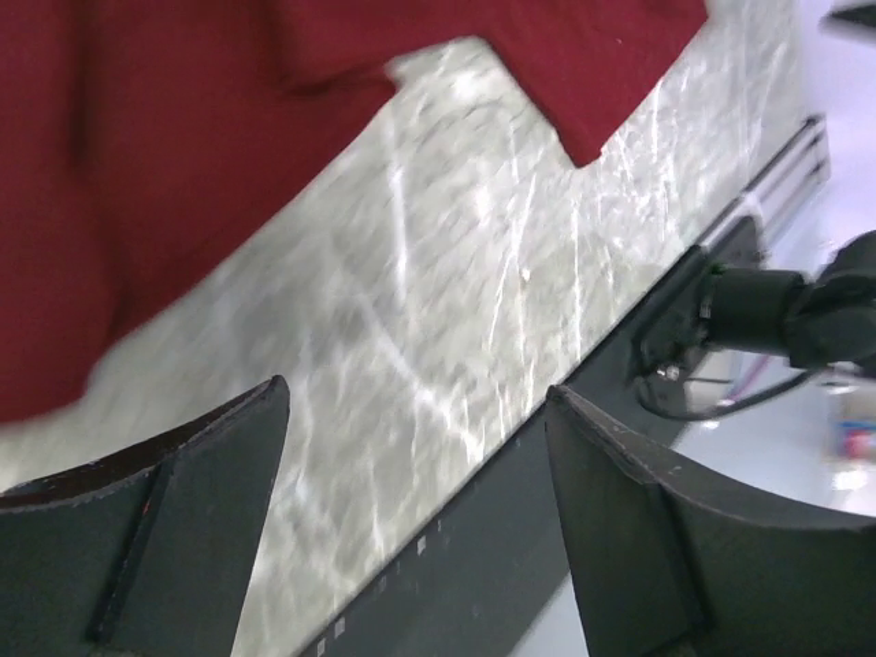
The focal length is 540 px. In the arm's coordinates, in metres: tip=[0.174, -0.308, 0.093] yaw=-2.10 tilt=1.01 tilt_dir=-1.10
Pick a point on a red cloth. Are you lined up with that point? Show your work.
Red cloth: pixel (166, 123)
Where the gripper would land, going straight down: (287, 361)
Gap right in the image ≈ -0.044 m
Gap up in the image ≈ 0.082 m
Image right, in the arm's axes = (cos(yaw), sin(yaw)) = (cos(-2.10), sin(-2.10)) = (-0.505, -0.863)
Image up, in the arm's axes = (-sin(yaw), cos(yaw)) = (0.863, -0.505)
Move = gap right * image right + gap up * image up = -0.044 * (-0.505, -0.863) + 0.082 * (0.863, -0.505) = (0.093, -0.003) m
Goal = tip + move = (0.174, -0.308) + (0.093, -0.003) = (0.267, -0.311) m
Length of the move = sqrt(0.093^2 + (-0.003)^2) = 0.093 m
Lined up (within 0.02 m)? 0.093 >= 0.02, so no
